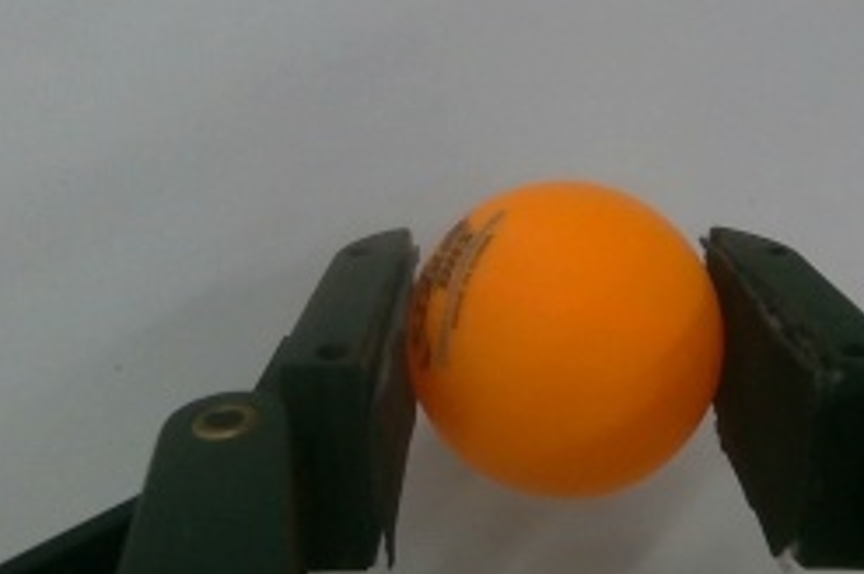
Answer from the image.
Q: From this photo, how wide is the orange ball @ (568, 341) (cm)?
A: Roughly 3.2 cm.
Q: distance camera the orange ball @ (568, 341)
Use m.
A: It's about 0.071 m away.
